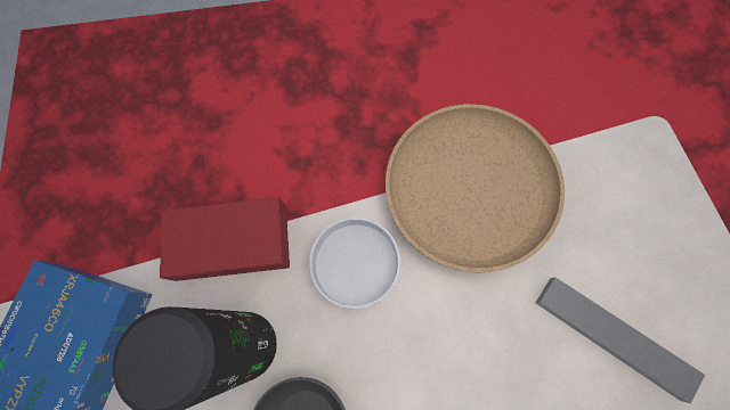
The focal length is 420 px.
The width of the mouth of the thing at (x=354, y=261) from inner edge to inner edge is 6.9 centimetres.
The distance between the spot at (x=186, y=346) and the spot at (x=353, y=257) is 16.2 centimetres.
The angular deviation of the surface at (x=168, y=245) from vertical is 90 degrees.
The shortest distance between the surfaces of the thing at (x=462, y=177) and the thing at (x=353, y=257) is 0.8 centimetres.
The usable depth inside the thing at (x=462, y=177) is 1.7 centimetres.
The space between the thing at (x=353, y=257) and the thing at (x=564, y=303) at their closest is 11.2 centimetres.
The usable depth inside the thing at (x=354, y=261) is 1.7 centimetres.
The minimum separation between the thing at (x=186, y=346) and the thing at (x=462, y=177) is 12.8 centimetres.
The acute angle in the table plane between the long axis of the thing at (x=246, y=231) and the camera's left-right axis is 6 degrees.
